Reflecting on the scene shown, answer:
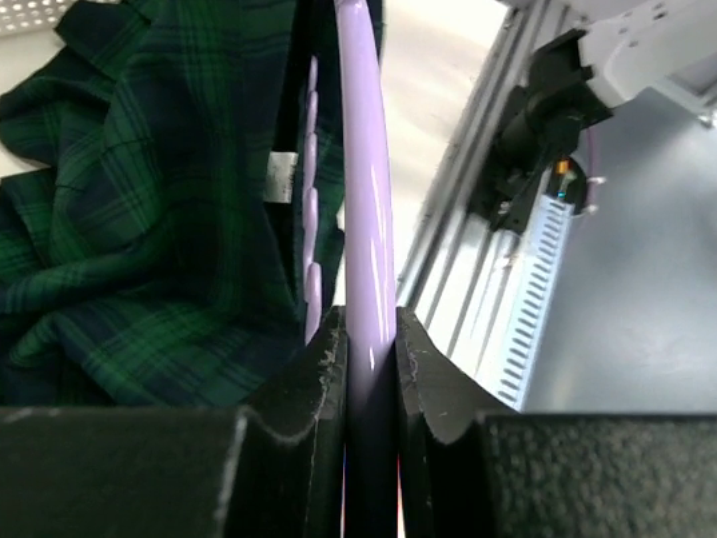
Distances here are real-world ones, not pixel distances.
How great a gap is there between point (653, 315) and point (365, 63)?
21.79 inches

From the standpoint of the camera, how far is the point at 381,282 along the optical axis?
4.82 inches

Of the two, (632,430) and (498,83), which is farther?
(498,83)

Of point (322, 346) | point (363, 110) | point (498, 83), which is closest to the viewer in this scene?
point (322, 346)

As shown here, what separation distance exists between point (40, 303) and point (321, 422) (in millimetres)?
332

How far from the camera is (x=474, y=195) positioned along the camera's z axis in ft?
1.841

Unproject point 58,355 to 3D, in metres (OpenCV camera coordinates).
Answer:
(-0.190, 0.055, 0.338)

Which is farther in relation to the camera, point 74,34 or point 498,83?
point 498,83

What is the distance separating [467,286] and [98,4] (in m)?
0.431

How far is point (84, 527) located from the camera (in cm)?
3.2

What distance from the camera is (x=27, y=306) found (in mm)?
340

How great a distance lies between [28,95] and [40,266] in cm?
15.7

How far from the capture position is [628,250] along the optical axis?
0.600 metres

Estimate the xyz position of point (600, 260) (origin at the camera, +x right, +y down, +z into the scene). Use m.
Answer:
(0.273, -0.009, 0.582)

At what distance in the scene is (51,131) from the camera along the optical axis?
1.438ft

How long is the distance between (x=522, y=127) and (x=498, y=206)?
0.085m

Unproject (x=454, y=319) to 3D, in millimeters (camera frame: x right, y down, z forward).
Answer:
(92, 48, 503)

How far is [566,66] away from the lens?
0.459m

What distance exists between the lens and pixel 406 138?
57.1cm

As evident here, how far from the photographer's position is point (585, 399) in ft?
1.677

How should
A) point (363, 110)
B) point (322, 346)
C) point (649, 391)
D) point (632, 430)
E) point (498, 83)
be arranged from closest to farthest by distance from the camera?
point (632, 430) → point (322, 346) → point (363, 110) → point (649, 391) → point (498, 83)

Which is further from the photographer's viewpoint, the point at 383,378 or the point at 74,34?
the point at 74,34

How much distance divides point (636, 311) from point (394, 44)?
0.416m
